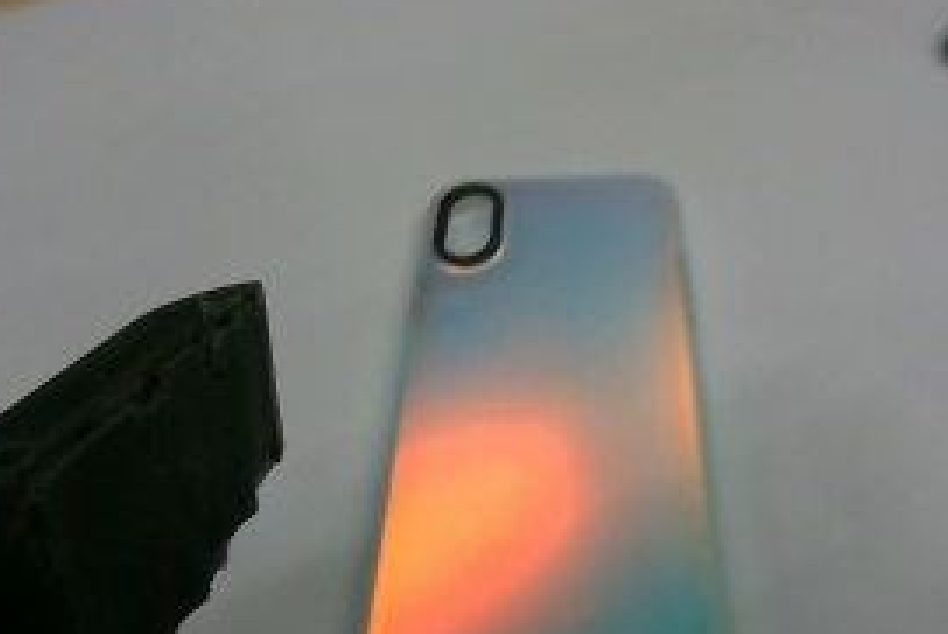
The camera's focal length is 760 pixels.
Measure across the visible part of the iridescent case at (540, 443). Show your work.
True size ≈ 7.4 cm
Edge pixels: (397, 443), (701, 443)
Size in pixels = 701 − 397 = 304 px
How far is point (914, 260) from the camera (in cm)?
22.0
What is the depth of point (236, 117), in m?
0.265
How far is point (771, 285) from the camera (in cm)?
21.6
